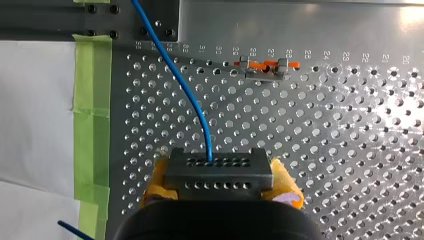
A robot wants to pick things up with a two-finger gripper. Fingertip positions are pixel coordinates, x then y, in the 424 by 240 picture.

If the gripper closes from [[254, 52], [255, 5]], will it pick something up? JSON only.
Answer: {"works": false, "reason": "finger_hits_object"}

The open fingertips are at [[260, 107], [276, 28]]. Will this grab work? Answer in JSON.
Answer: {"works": true}

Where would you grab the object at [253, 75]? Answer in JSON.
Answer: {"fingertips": [[265, 92], [270, 46]]}

